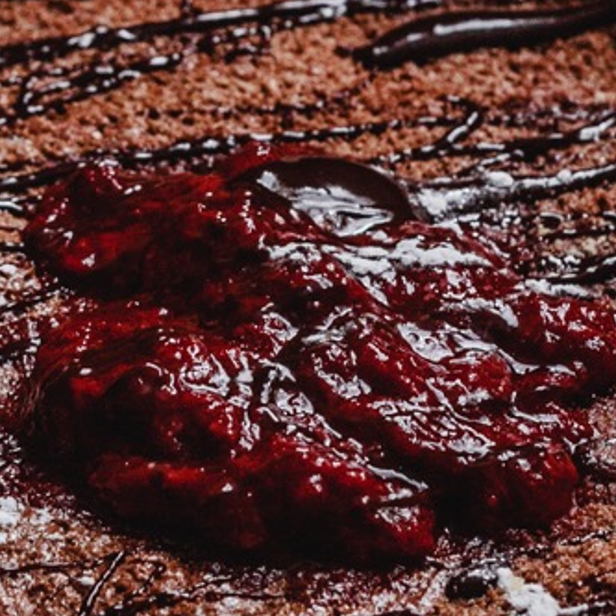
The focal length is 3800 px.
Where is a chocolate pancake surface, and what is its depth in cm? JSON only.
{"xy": [502, 126], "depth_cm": 66.6}
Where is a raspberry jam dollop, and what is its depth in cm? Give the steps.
Pixel: (308, 363)
Opposite edges: (50, 320), (583, 411)
Span in pixels = √((583 - 50)² + (411 - 320)²) = 541 px
True span ≈ 8.6 cm
Depth = focal length × true span / span in pixels = 3800 × 8.6 / 541 = 60.4 cm
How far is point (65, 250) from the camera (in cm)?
63.5
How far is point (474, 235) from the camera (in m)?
0.643
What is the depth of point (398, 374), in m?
0.604
